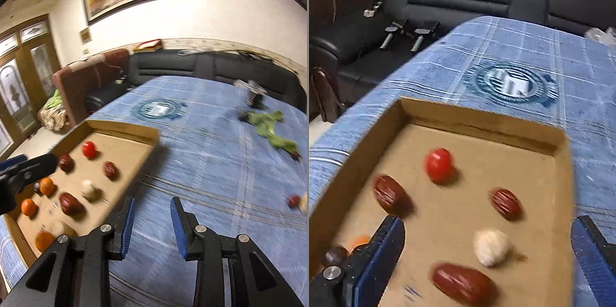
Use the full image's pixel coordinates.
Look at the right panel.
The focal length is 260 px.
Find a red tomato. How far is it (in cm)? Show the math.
Location: (439, 164)
Endpoints: (436, 149), (441, 183)
Size in the image = sqrt((441 - 436)**2 + (183 - 149)**2) = 34 px
Physical size ~ 3.3 cm
Depth = focal length * physical size / size in the image = 260 * 3.3 / 34 = 25.2 cm
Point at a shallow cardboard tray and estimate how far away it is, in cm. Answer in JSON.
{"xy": [482, 129], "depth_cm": 29.7}
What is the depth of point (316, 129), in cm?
130.3
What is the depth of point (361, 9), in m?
1.283
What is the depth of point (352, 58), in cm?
109.6
